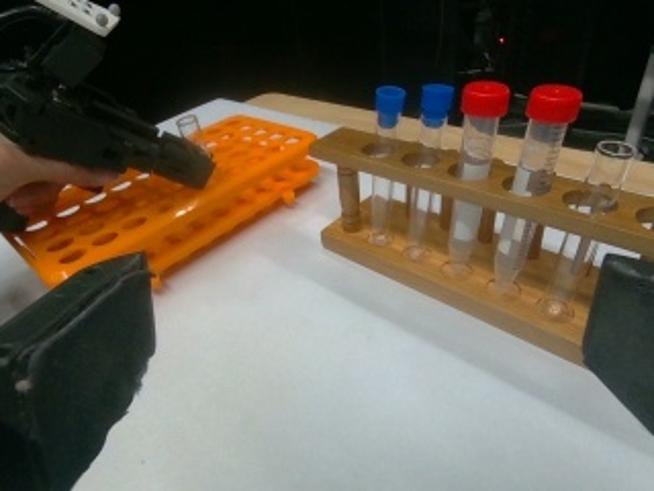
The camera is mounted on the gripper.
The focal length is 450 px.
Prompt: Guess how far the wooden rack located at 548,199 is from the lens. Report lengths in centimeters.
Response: Approximately 21.1 centimeters.

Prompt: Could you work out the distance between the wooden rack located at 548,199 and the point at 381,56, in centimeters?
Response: Approximately 147.8 centimeters.

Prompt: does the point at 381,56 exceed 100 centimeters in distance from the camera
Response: Yes.

